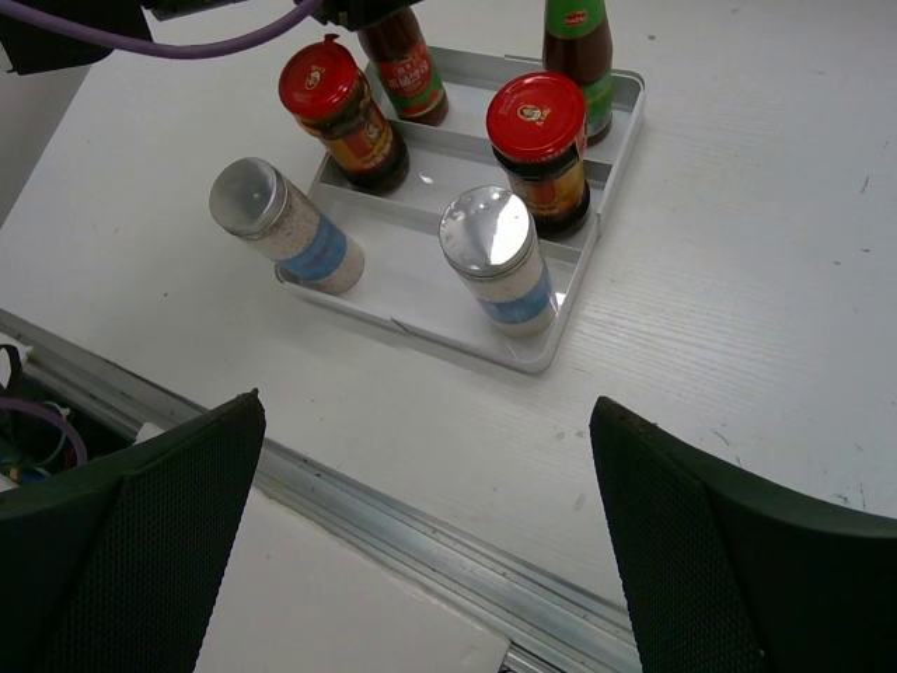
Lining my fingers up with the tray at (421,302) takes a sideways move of 2.1 cm left.
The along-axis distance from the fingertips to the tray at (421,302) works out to 26.5 cm.
